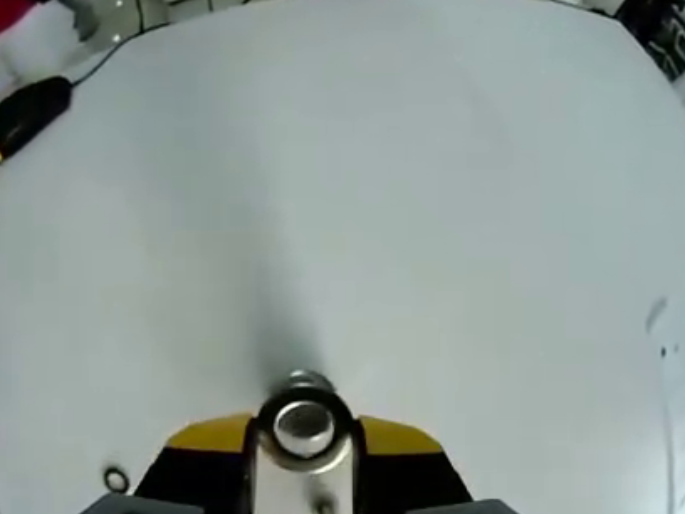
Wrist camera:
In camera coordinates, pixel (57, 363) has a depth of 16.4 cm.
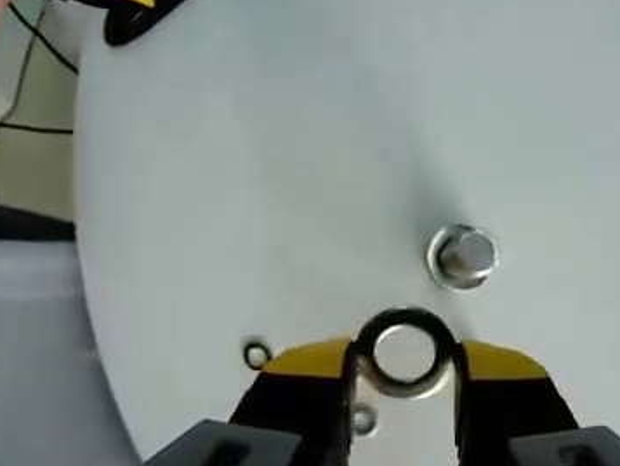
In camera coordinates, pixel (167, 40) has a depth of 26.3 cm.
